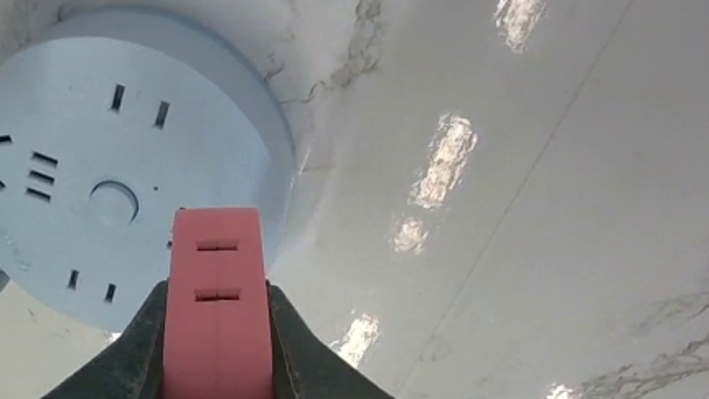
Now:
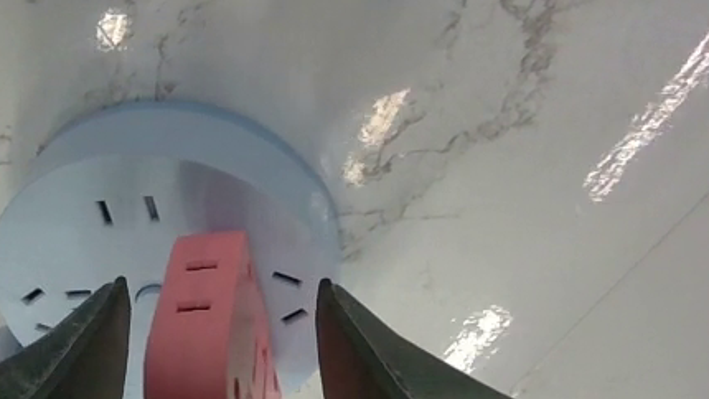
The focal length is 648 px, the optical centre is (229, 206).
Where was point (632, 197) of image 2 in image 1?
[484, 139]
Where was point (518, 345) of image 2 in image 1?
[416, 304]
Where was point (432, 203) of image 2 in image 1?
[307, 154]
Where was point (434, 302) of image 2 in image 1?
[329, 259]
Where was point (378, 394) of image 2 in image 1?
on the gripper
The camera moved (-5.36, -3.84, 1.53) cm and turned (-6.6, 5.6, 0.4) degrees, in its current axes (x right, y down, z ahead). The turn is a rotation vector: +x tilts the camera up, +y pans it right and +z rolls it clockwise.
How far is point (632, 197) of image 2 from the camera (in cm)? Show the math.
Same point in image 1: (484, 139)
Lens distortion: small
Corrected for the turn = (484, 139) rotated by (6.6, -5.6, -0.4) degrees = (417, 64)
Shift in x = 417 - 632 = -215 px
Pixels from centre = 417 - 229 = 188 px
Depth = (focal length · move right - pixels from centre · move ahead) / shift = (648 · (-5.36) - 188 · 1.53) / (-215) = (-3473.28 - 287.64) / (-215) = -3760.92 / (-215) = 17.5 cm
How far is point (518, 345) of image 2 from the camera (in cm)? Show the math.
Same point in image 1: (416, 304)
Lens distortion: small
Corrected for the turn = (416, 304) rotated by (6.6, -5.6, -0.4) degrees = (348, 226)
Shift in x = 348 - 518 = -170 px
Pixels from centre = 348 - 229 = 119 px
Depth = (focal length · move right - pixels from centre · move ahead) / shift = (648 · (-5.36) - 119 · 1.53) / (-170) = (-3473.28 - 182.07) / (-170) = -3655.35 / (-170) = 21.5 cm
